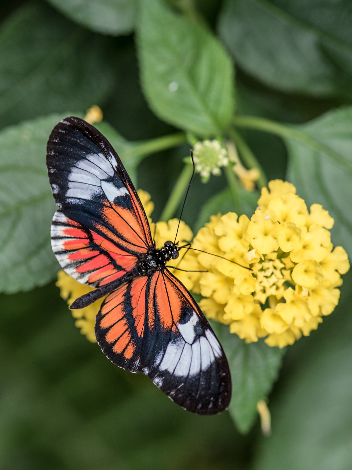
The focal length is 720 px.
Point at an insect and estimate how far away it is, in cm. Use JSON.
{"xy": [128, 274], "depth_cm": 16.0}
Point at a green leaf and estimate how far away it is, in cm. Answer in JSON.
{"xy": [248, 373], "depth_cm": 16.0}
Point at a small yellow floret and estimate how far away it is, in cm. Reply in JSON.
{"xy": [308, 274], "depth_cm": 15.3}
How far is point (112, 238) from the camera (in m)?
0.160
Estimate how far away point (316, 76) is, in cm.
19.6
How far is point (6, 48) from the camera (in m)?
0.201
